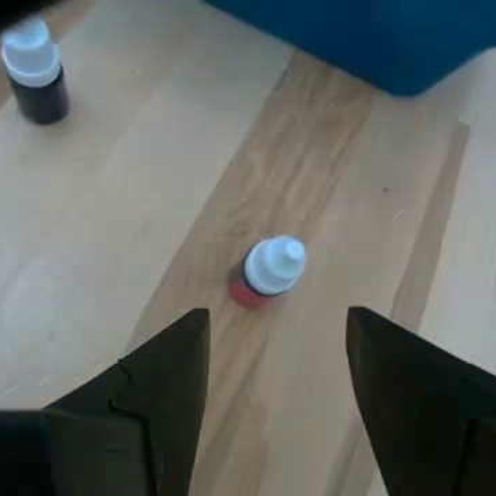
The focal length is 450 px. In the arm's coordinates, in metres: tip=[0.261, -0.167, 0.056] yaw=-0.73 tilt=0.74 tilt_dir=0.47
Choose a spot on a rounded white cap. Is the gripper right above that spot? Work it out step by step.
Rounded white cap: pixel (270, 270)
Spot straight below the gripper: (214, 357)
Gap right in the image ≈ 0.008 m
Gap up in the image ≈ 0.024 m
Image right, in the arm's axes = (cos(yaw), sin(yaw)) = (cos(-0.73), sin(-0.73)) = (0.745, -0.667)
Image up, in the arm's axes = (-sin(yaw), cos(yaw)) = (0.667, 0.745)
Move = gap right × image right + gap up × image up = 0.008 × (0.745, -0.667) + 0.024 × (0.667, 0.745) = (0.022, 0.013) m
Goal = tip + move = (0.261, -0.167) + (0.022, 0.013) = (0.283, -0.154) m
Length of the move = √(0.022² + 0.013²) = 0.026 m
Lined up (within 0.02 m)? 0.026 ≥ 0.02, so no
